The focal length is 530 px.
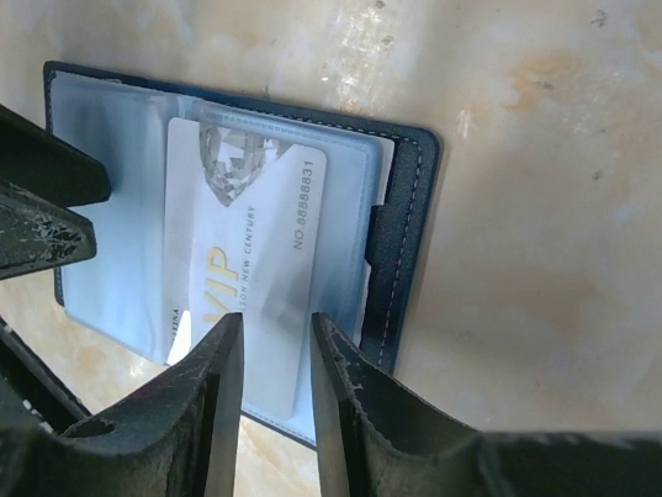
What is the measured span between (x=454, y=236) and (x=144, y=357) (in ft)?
0.421

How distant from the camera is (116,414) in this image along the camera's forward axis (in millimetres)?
77

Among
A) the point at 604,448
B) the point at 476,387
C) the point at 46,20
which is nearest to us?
the point at 604,448

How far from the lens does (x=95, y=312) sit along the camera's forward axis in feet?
0.681

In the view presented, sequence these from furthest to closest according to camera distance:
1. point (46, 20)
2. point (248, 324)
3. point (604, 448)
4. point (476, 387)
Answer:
1. point (46, 20)
2. point (248, 324)
3. point (476, 387)
4. point (604, 448)

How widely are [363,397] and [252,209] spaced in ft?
0.267

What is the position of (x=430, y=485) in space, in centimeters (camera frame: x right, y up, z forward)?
(0.8, -2.0, 4.5)

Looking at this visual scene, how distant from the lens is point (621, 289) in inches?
4.60

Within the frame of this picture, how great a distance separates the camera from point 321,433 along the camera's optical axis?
12.8 cm

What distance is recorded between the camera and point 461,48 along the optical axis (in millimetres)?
122

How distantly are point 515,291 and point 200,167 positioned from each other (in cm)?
9.7

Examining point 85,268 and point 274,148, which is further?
point 85,268

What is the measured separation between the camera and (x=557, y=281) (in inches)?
4.85

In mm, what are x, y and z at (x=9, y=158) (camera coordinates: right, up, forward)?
(-103, 29, 163)

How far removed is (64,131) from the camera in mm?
195

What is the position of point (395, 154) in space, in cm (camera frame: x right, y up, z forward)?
(1.6, 2.3, 13.4)

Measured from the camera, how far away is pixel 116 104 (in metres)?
0.177

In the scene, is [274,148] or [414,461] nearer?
[414,461]

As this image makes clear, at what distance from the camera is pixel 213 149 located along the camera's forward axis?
0.517ft

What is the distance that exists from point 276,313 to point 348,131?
5.8 centimetres

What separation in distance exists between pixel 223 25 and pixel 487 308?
10.8cm

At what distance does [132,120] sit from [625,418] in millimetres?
163
